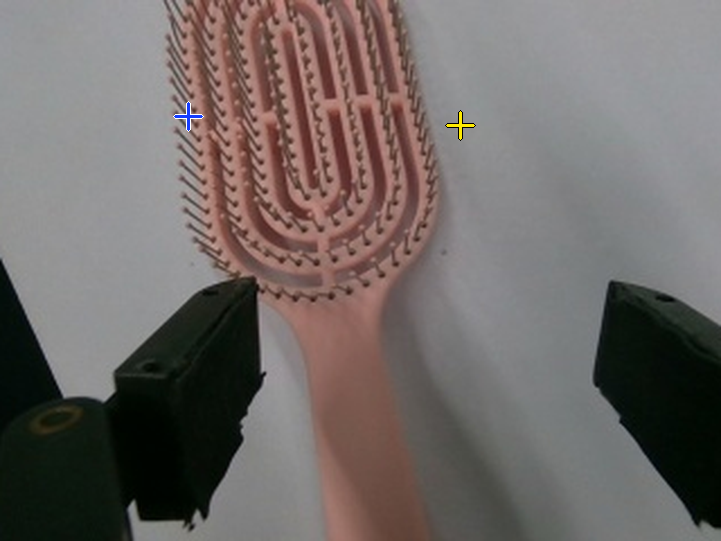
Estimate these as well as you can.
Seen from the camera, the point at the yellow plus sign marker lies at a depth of 0.155 meters.
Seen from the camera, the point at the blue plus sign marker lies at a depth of 0.159 meters.
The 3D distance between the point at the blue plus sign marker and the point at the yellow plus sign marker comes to 0.087 meters.
